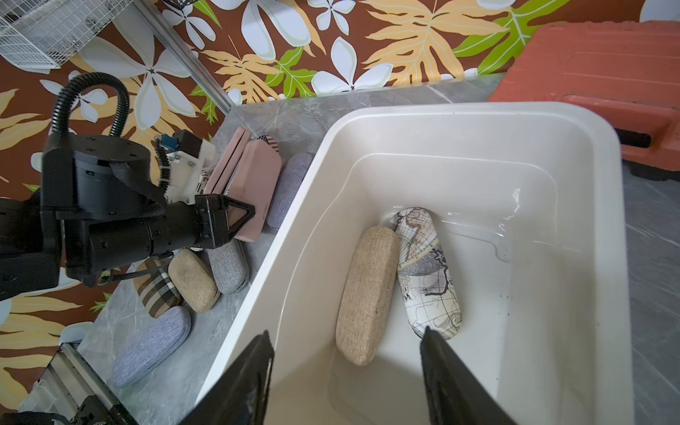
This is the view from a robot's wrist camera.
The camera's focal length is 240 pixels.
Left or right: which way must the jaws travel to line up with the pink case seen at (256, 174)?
Left.
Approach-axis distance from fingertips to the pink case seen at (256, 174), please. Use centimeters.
33.9 cm.
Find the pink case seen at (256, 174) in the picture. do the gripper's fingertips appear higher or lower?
Lower.
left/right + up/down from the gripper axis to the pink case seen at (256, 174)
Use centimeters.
14.8 cm left, then 4.5 cm down.
